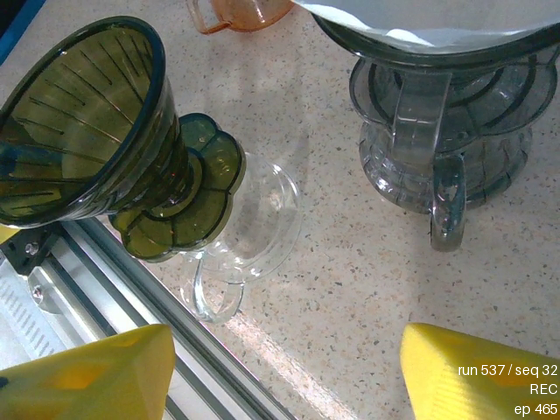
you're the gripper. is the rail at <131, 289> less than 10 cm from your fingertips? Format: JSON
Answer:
{"result": false}
